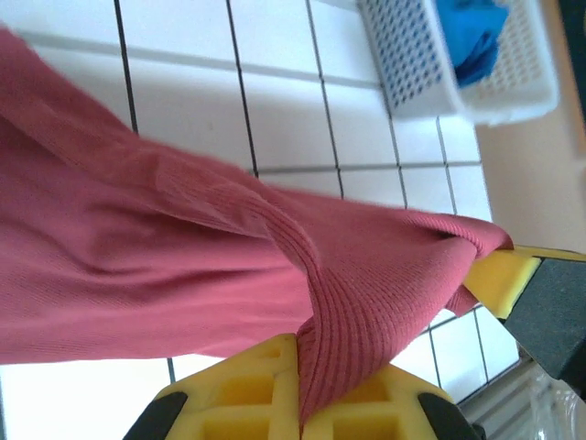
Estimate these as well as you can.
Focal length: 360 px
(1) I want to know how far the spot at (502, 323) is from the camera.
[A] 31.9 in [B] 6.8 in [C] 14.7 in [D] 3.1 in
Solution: B
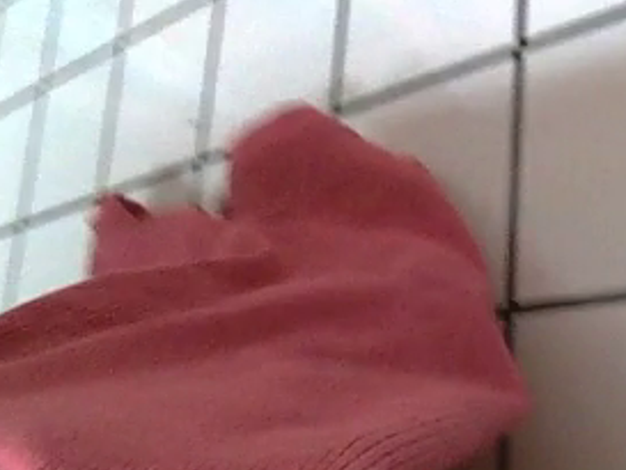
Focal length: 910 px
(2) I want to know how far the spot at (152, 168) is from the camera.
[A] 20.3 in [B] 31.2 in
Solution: A
